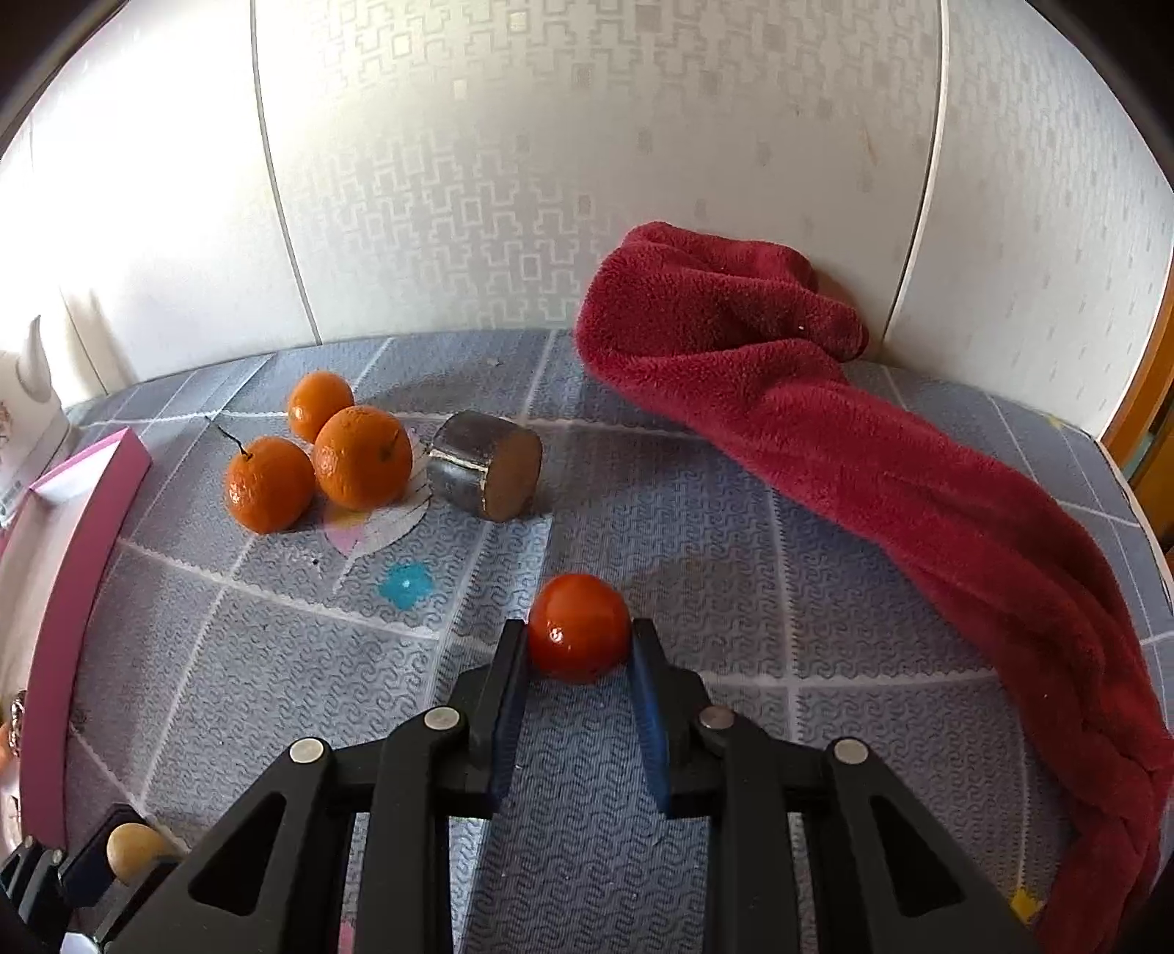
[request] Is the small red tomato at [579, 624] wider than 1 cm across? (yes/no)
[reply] Yes
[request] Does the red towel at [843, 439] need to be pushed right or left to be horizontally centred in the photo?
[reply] Left
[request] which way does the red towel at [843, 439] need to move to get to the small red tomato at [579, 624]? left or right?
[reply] Left
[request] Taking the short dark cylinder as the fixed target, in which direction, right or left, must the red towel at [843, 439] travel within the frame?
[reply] Left
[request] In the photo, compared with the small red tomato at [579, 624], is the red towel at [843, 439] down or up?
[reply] Up
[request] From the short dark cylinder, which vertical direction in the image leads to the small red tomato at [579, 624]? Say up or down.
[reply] Down
